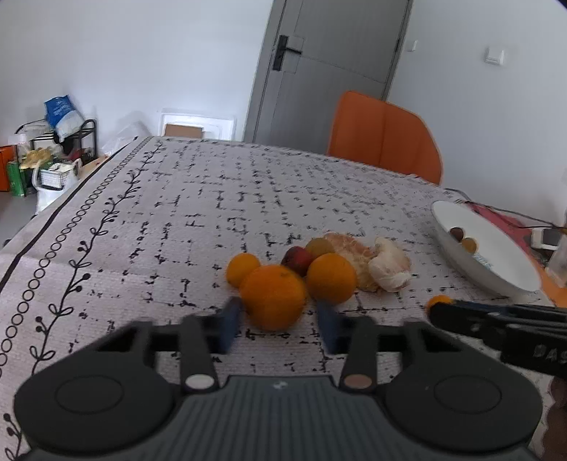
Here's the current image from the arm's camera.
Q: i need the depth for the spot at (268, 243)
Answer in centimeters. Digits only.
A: 23.5
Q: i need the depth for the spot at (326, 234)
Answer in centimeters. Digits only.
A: 25.1
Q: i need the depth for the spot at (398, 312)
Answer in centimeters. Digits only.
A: 20.1
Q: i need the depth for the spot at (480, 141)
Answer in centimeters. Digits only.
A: 90.4
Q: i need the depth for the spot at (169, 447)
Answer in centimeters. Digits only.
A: 3.5
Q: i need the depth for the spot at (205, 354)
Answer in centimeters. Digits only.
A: 7.0
